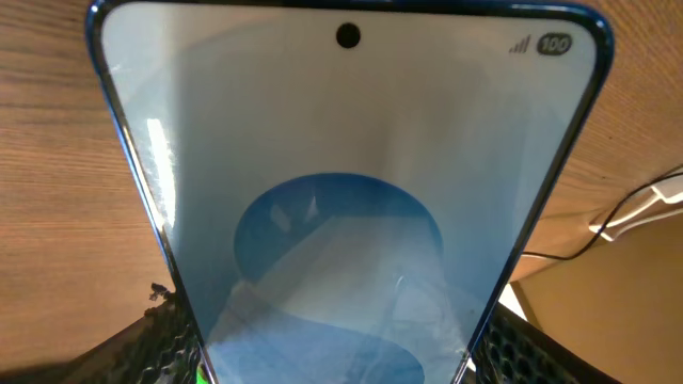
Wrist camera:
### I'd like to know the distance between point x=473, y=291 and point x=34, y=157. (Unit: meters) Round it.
Roughly 0.14 m in a straight line.

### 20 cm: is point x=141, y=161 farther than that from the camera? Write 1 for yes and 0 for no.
0

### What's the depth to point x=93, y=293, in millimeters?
Its depth is about 208 mm.

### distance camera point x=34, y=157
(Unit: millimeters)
112 mm or so.

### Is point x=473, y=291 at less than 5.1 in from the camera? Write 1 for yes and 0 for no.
1

